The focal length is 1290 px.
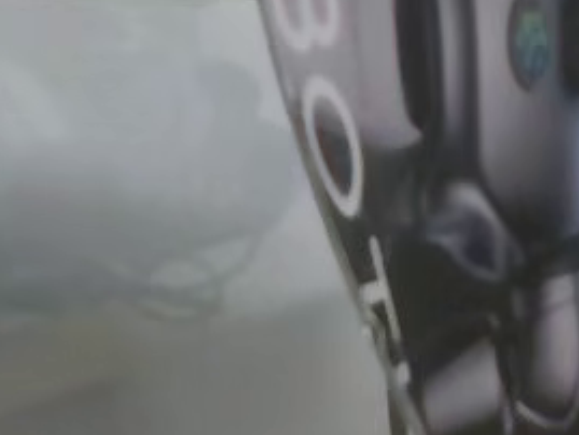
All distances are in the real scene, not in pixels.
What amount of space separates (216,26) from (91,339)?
0.313 feet

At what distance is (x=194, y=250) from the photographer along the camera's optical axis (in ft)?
1.06

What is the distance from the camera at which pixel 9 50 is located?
25.8cm

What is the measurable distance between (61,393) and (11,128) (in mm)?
57

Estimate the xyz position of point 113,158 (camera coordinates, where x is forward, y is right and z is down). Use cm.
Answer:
(29.1, -4.0, -1.3)

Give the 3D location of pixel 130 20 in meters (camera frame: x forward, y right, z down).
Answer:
(0.298, -0.036, -0.045)

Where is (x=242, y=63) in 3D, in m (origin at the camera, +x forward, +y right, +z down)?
(0.347, -0.013, -0.041)

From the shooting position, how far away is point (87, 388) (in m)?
0.28

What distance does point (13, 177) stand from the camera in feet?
0.85

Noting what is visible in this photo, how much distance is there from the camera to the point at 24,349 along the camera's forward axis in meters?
0.26

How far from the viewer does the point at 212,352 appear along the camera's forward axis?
0.33m

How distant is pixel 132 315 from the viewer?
0.30 metres

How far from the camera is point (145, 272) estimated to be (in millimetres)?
302

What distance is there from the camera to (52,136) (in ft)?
0.89
